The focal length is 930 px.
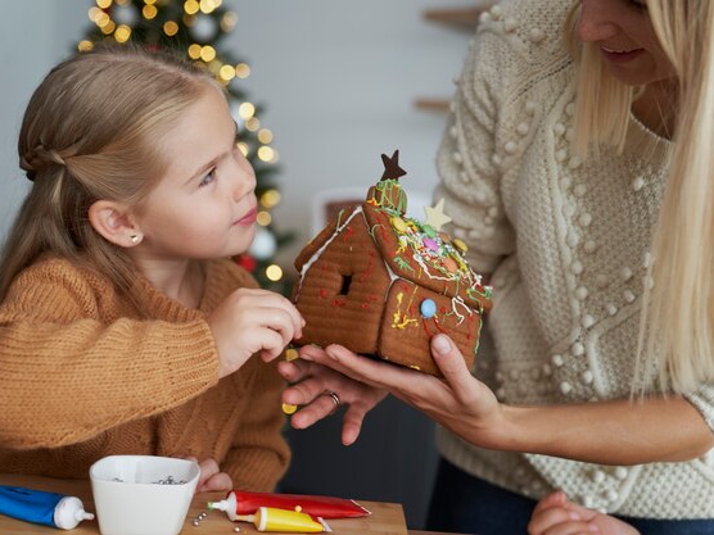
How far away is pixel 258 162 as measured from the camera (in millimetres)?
3082

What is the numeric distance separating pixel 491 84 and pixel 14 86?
1.82 m

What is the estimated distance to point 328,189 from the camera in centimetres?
469

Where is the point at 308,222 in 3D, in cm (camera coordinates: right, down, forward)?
(-24, -23, 472)

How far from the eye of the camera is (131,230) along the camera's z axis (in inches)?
51.6

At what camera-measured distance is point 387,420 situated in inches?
119

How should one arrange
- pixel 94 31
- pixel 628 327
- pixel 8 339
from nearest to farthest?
pixel 8 339 < pixel 628 327 < pixel 94 31

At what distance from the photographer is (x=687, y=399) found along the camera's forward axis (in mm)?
1222

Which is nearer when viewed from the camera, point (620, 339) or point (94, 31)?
point (620, 339)

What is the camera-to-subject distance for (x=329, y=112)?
462cm

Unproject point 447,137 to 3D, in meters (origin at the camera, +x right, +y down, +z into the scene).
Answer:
(0.15, -0.21, 1.49)

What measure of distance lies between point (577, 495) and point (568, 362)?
20 cm

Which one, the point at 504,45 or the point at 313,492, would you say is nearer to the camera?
the point at 504,45

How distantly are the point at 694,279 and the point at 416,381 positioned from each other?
34cm

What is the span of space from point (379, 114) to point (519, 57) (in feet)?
10.7

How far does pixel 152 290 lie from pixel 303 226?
135 inches

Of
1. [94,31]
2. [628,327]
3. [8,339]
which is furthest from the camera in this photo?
[94,31]

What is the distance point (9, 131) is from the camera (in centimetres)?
264

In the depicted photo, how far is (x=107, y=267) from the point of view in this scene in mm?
1288

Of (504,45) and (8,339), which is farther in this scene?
(504,45)

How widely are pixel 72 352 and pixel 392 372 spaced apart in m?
0.36

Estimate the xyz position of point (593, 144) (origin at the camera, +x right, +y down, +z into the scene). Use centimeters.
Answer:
(33, -17, 127)

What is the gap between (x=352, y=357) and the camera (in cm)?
107
